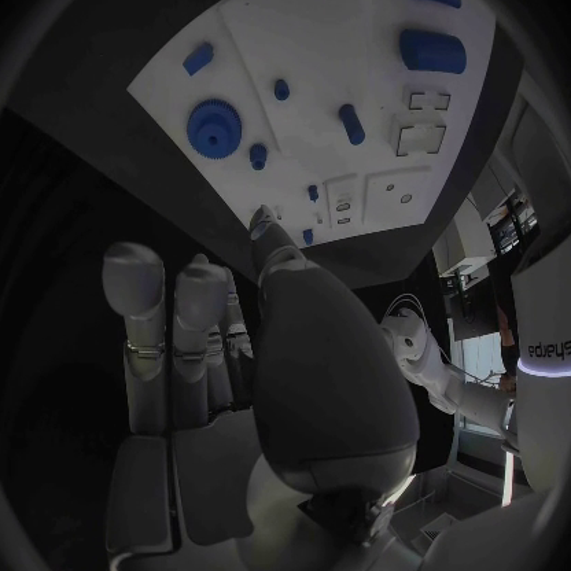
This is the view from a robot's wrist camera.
1. From this vantage point, how far off is the spot at pixel [299, 111], in mm?
Around 162 mm.
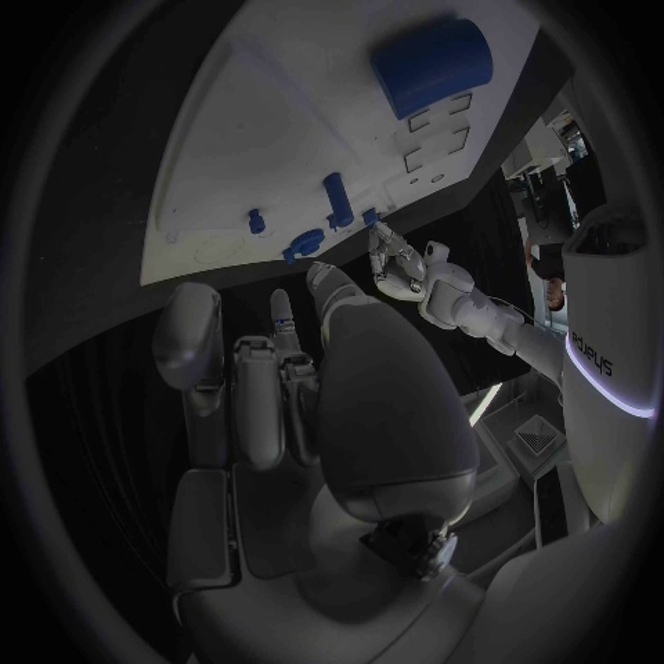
2. From this vantage point, how far off is the spot at pixel [285, 161], in mm?
Around 102 mm.
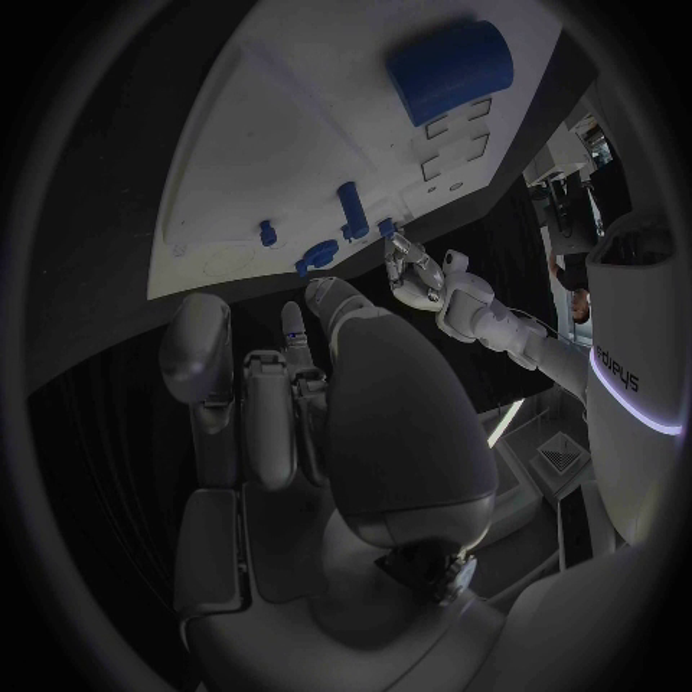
3. From this vantage point, how far off is the spot at pixel [255, 154], in mm?
Around 76 mm.
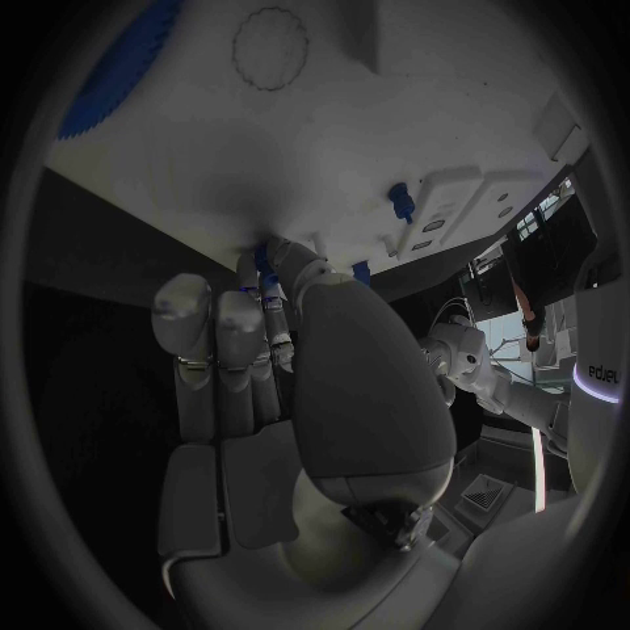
4. From this vantage point, how far off is the spot at pixel [156, 271], in mm?
Around 105 mm.
